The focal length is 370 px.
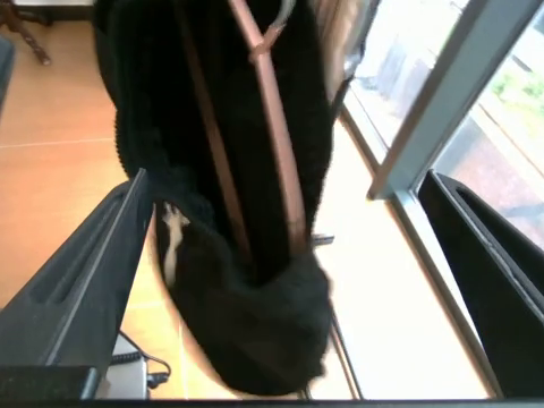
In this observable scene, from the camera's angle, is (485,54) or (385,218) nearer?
(485,54)

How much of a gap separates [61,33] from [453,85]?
2170 mm

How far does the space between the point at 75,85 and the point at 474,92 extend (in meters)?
1.824

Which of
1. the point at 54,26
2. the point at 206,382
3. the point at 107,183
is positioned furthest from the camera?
the point at 54,26

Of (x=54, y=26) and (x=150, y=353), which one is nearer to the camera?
(x=150, y=353)

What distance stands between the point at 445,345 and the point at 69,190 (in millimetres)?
1523

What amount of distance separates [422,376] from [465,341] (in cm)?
22.4

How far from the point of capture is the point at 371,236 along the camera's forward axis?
59.41 inches

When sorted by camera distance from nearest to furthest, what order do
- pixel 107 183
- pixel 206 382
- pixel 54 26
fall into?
pixel 206 382 < pixel 107 183 < pixel 54 26

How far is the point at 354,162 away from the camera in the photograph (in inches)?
68.83

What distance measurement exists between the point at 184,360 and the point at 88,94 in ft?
4.652

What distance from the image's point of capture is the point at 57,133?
1.626 metres

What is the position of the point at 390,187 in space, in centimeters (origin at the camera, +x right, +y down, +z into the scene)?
(51.6, -7.1, 162.3)

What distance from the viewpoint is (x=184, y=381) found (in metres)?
1.090

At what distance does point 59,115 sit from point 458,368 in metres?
1.961

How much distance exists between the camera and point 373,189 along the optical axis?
1650 mm

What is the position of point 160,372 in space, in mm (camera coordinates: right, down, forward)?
(-299, 451, 959)

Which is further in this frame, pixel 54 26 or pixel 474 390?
pixel 54 26

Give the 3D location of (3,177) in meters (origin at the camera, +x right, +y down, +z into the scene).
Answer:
(-1.094, -0.108, 1.433)

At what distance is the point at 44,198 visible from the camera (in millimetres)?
1404

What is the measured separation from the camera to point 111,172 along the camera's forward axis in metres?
1.528

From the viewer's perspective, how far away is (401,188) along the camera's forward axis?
64.58 inches

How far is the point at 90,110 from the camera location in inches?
68.85
